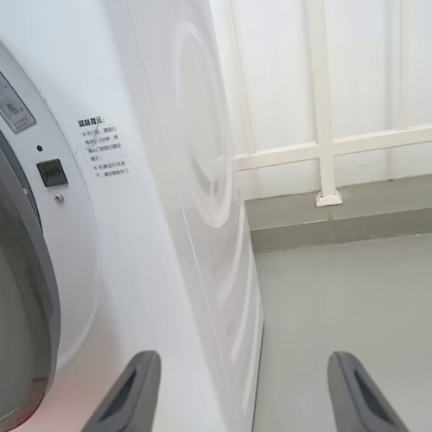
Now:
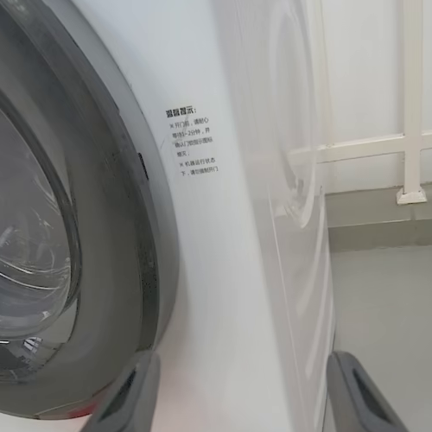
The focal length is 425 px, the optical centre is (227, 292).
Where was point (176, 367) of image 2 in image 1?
[106, 359]
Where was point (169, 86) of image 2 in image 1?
[77, 98]
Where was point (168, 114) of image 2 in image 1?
[80, 124]
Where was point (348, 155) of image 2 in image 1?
[270, 162]
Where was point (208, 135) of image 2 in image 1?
[117, 141]
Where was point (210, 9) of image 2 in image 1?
[109, 32]
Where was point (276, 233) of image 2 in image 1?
[189, 229]
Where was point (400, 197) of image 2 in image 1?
[319, 200]
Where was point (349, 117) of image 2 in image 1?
[269, 126]
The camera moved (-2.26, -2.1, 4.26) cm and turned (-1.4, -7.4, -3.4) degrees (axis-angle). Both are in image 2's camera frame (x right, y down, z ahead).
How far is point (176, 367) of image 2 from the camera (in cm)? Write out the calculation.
Same point in image 1: (106, 359)
Lens distortion: small
Corrected for the turn = (106, 359) rotated by (1.4, 7.4, 3.4) degrees = (161, 341)
Parallax in y = 341 − 367 = -26 px
Pixels from centre = 341 − 292 = 49 px
Depth = (focal length × move down − pixels from centre × move ahead) ÷ parallax = (425 × (-2.1) − 49 × 4.26) ÷ (-26) = (-892.5 − 208.74) ÷ (-26) = -1101.24 ÷ (-26) = 42.4 cm
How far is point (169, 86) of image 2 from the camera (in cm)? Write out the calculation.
Same point in image 1: (77, 98)
Lens distortion: small
Corrected for the turn = (77, 98) rotated by (1.4, 7.4, 3.4) degrees = (147, 85)
Parallax in x = 147 − 169 = -22 px
Pixels from centre = 147 − 227 = -80 px
Depth = (focal length × move right − pixels from centre × move ahead) ÷ parallax = (425 × (-2.26) − (-80) × 4.26) ÷ (-22) = (-960.5 − (-340.8)) ÷ (-22) = -619.7 ÷ (-22) = 28.2 cm
